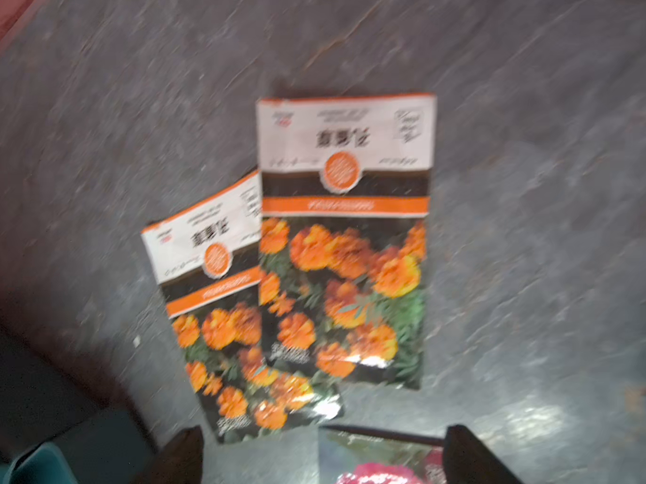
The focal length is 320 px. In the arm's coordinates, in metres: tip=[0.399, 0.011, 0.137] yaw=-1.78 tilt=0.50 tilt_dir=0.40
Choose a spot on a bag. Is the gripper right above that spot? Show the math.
Bag: pixel (344, 151)
Where the gripper would land: (375, 339)
Gap right in the picture: about -0.022 m
Gap up in the picture: about 0.114 m
Picture right, in the arm's axes = (cos(yaw), sin(yaw)) = (cos(-1.78), sin(-1.78)) = (-0.208, -0.978)
Picture up, in the arm's axes = (-sin(yaw), cos(yaw)) = (0.978, -0.208)
Move = gap right * picture right + gap up * picture up = -0.022 * (-0.208, -0.978) + 0.114 * (0.978, -0.208) = (0.116, -0.002) m
New position = tip + move = (0.399, 0.011) + (0.116, -0.002) = (0.515, 0.009) m
Distance to move = sqrt(0.116^2 + (-0.002)^2) = 0.116 m
Lined up (within 0.02 m)? 0.116 >= 0.02, so no
